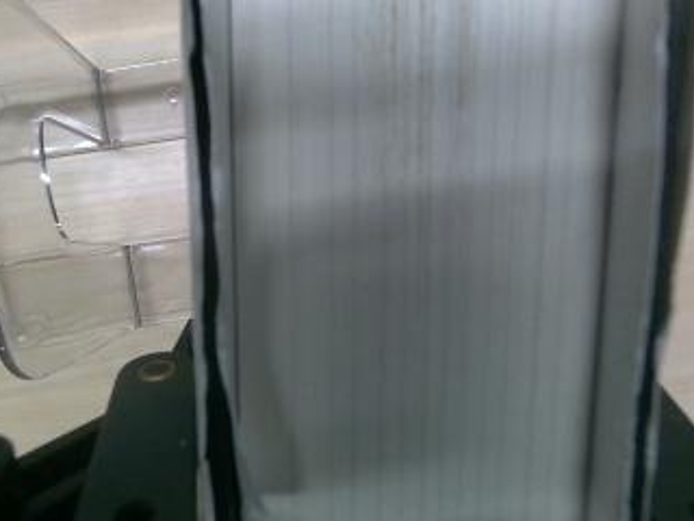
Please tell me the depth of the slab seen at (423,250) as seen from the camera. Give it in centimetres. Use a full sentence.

From where the picture was taken, the slab seen at (423,250) is about 5.8cm away.

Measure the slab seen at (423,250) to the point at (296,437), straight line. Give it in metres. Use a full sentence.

distance from the slab seen at (423,250) to the point at (296,437) is roughly 0.029m

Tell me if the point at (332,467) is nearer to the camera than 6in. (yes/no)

Yes

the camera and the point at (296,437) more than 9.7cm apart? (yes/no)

No

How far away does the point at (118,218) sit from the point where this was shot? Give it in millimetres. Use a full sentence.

The estimated depth of the point at (118,218) from the camera is 249mm.

